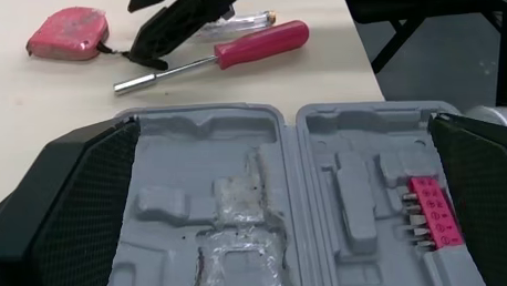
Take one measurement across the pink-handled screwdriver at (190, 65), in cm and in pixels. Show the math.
Actual size ≈ 17.1 cm
Opposite edges: (114, 88), (307, 31)
Size in pixels = sqrt((307 - 114)^2 + (88 - 31)^2) = 201 px
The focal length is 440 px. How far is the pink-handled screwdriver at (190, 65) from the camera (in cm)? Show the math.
Distance from the camera = focal length * actual size / size in pixels = 440 * 17.1 / 201 = 37.4 cm
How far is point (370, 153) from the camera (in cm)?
29.7
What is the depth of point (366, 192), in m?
0.268
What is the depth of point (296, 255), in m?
0.246
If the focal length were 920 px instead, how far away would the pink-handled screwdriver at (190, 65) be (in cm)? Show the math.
Distance from the camera = focal length * actual size / size in pixels = 920 * 17.1 / 201 = 78.3 cm
